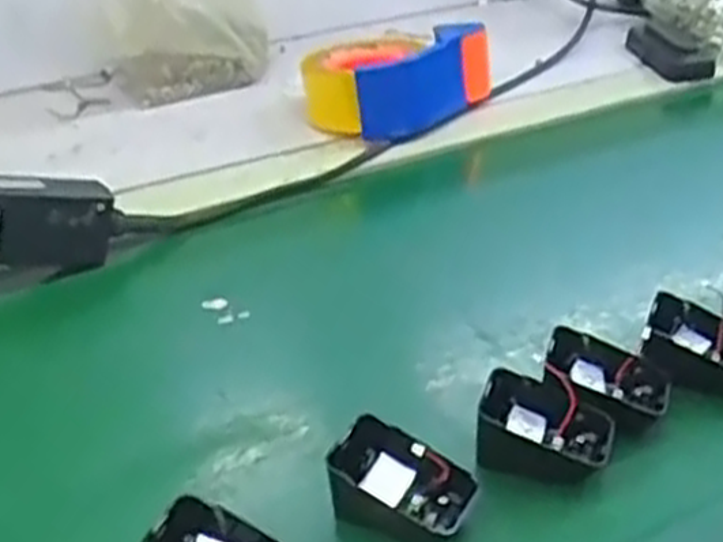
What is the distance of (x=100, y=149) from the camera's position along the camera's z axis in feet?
2.803

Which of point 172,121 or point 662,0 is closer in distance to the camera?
point 172,121

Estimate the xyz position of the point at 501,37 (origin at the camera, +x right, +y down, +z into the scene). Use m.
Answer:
(0.158, -0.262, 1.175)

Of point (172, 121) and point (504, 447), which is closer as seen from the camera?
point (504, 447)

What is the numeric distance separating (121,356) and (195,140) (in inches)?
8.15

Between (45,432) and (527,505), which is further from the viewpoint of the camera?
(45,432)

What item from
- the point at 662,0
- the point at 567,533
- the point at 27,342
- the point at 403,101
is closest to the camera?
the point at 567,533

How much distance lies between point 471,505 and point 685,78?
23.83 inches

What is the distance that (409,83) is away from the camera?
0.832 meters

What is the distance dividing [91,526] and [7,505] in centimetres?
6.1

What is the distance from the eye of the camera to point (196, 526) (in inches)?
18.29

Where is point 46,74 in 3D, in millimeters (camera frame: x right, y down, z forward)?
(-284, -178, 983)

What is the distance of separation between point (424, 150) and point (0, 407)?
0.375 m

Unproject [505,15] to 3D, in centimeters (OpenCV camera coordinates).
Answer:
(16.0, -28.2, 115.4)

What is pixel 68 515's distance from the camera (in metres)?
0.767

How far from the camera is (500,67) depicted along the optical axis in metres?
1.207

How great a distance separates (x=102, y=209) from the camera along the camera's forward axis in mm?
688

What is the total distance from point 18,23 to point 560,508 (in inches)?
27.35

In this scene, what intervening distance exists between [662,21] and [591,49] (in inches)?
3.11

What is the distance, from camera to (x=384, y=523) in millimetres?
484

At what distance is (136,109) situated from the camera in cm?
91.4

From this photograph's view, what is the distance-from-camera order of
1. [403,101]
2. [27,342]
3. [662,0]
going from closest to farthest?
[27,342] < [403,101] < [662,0]

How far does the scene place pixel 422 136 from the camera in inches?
33.64
